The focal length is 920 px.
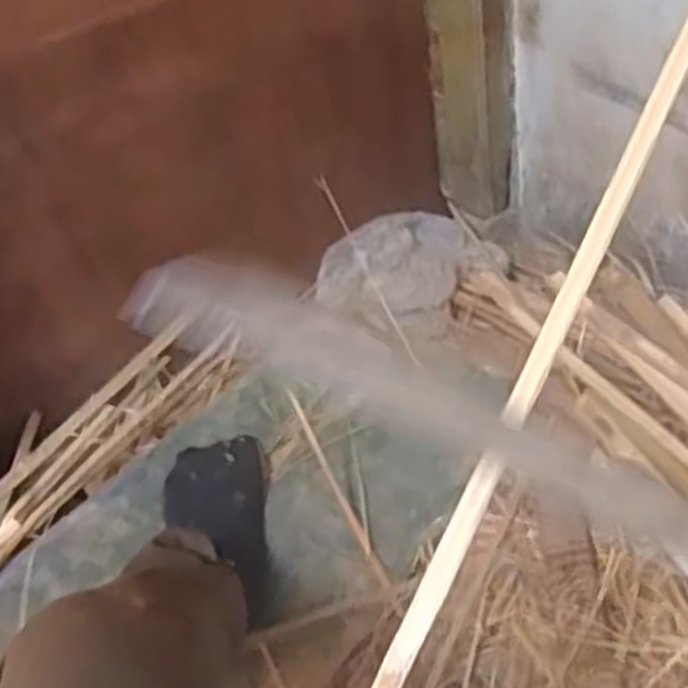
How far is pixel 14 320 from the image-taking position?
1.112m

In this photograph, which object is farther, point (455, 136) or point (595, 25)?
point (455, 136)

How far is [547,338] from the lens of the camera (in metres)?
0.401

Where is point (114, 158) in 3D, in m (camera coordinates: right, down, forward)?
(-0.270, -0.219, 1.094)

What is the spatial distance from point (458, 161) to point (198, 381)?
1.606 ft

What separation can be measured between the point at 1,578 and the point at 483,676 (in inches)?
19.04

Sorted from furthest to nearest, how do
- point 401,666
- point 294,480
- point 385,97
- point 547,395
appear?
point 385,97 → point 547,395 → point 294,480 → point 401,666

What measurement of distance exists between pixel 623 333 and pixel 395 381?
28.2cm

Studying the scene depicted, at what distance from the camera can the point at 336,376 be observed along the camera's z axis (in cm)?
115.6

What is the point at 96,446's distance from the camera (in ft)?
3.624

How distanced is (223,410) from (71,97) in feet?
1.304

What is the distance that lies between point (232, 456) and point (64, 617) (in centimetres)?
51.2

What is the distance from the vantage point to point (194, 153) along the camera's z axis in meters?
1.135

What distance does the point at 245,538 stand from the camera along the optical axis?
953mm

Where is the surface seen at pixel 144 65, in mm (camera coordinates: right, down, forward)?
(-228, -319, 1056)

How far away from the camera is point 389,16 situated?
3.816 feet

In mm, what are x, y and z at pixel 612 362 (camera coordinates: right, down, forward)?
(323, 22, 1095)

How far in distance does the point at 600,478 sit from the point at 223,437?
0.756 metres

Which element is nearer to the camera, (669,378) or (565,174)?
(669,378)

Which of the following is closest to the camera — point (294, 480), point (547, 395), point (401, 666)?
point (401, 666)

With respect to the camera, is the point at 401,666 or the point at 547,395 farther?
the point at 547,395

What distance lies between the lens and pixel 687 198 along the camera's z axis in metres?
1.047

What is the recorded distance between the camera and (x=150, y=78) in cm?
106.9
